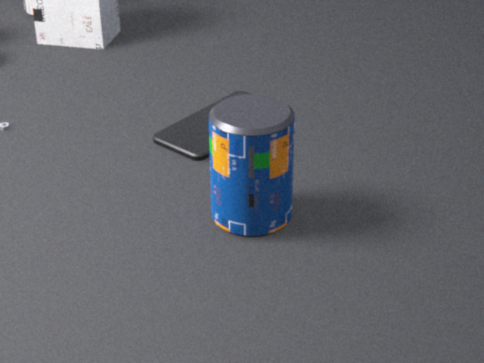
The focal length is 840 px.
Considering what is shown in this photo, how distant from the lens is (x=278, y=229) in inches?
29.49

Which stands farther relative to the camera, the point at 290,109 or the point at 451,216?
the point at 451,216

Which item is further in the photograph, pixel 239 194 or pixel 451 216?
pixel 451 216

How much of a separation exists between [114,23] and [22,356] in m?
0.627

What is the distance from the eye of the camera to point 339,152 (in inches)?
34.54

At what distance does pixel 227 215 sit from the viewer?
29.11 inches

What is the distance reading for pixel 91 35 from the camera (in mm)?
1106

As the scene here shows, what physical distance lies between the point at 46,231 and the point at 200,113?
0.253 m

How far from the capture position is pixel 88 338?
0.637m

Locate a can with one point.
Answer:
(251, 164)

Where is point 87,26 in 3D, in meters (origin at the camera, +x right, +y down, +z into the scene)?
(-0.204, -0.204, 1.101)

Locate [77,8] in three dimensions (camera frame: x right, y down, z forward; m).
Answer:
(-0.215, -0.226, 1.091)

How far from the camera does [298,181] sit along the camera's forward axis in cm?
82.8

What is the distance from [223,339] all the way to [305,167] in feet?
0.877

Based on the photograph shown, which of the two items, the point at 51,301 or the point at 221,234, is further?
the point at 221,234

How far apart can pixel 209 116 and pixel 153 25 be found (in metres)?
0.510

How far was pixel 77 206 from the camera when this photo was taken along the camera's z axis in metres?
0.791

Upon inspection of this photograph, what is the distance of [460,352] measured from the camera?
62.2cm
